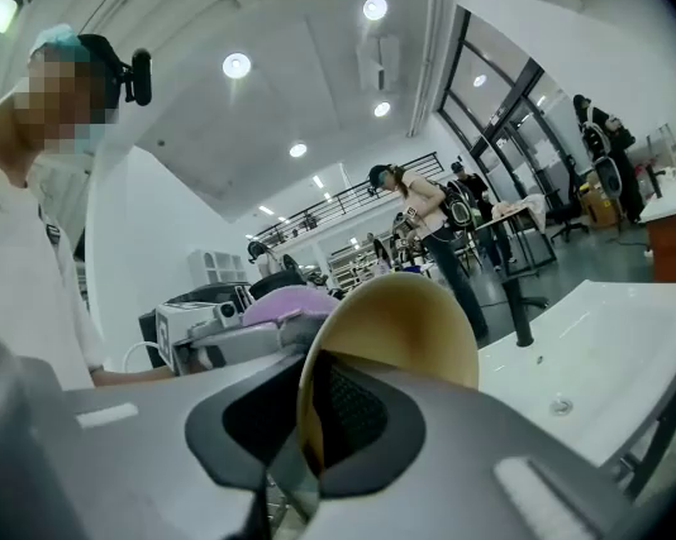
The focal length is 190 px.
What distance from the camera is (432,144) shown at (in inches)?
215.04

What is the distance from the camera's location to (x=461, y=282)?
1300mm

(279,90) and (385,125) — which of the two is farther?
(385,125)

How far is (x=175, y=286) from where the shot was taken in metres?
1.94

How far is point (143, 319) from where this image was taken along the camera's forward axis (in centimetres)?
90.9

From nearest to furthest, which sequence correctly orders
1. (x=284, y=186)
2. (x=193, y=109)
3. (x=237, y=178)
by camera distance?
(x=193, y=109) → (x=237, y=178) → (x=284, y=186)

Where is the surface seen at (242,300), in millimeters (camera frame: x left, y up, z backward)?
(662, -220, -1229)

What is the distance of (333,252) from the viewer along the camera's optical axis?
6.60 metres

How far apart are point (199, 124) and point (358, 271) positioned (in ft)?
20.61

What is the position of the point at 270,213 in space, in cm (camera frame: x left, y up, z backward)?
(254.2, 216.2, -674.0)

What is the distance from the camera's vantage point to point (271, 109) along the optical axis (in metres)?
3.81

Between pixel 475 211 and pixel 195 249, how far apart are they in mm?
3483

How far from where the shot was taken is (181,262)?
2.16 m

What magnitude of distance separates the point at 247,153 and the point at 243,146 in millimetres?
317

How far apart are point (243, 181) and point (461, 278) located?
686.6cm

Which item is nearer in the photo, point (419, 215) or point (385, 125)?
point (419, 215)

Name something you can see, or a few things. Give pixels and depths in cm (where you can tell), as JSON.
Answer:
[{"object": "cloth", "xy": [287, 306], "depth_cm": 13.8}, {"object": "bowl", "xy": [399, 319]}]

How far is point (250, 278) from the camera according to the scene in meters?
3.44
